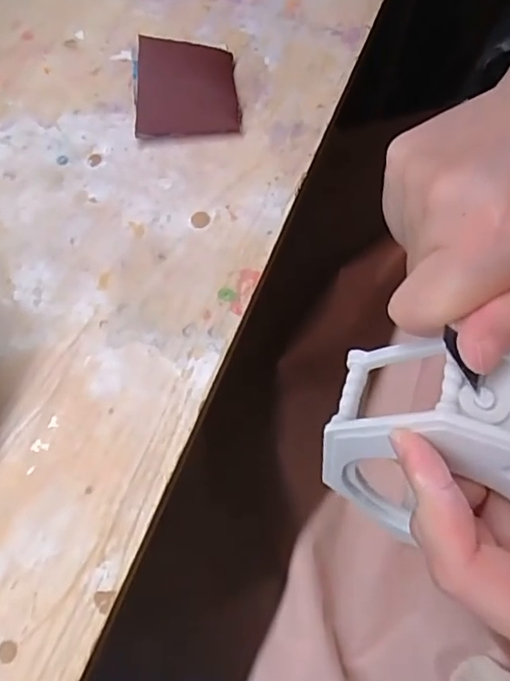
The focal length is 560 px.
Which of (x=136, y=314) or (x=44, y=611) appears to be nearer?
(x=44, y=611)

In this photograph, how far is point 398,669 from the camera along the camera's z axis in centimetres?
31.2

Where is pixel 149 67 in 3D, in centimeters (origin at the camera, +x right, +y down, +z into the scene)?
(-4.9, -12.6, 24.1)

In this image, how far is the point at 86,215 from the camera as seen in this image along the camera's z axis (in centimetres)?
23.7

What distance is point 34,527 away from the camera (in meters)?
0.208

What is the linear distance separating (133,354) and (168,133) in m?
0.099

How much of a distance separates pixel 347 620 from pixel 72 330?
8.40 inches

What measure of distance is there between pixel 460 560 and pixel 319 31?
0.761 feet

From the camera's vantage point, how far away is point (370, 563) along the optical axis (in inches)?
12.70

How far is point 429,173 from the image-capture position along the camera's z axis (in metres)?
0.182

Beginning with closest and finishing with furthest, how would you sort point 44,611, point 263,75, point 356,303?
point 44,611 < point 263,75 < point 356,303

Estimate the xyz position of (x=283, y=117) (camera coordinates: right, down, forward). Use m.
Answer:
(0.013, -0.104, 0.246)

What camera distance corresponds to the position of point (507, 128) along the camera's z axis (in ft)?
0.578

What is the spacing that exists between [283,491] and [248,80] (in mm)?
231

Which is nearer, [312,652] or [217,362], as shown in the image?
[217,362]

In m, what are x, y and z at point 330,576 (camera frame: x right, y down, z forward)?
(0.040, 0.121, 0.329)

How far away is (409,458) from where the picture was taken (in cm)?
17.9

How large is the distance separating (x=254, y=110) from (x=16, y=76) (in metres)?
0.118

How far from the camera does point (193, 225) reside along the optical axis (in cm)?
23.4

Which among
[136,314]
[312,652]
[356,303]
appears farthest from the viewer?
[356,303]

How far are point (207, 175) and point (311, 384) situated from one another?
171 millimetres

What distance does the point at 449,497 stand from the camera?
6.73 inches

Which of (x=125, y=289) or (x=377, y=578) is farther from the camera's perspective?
(x=377, y=578)
